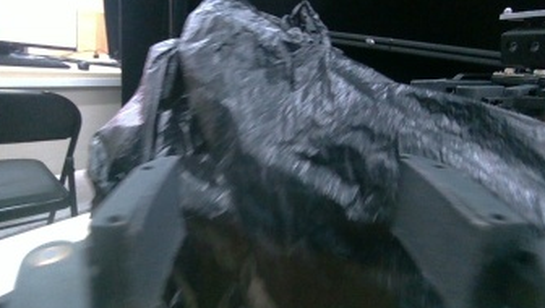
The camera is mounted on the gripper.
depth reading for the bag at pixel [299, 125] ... 0.130 metres.
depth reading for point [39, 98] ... 0.975 metres.
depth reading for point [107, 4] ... 1.975 metres.
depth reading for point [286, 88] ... 0.146 metres.
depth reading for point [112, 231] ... 0.065 metres.
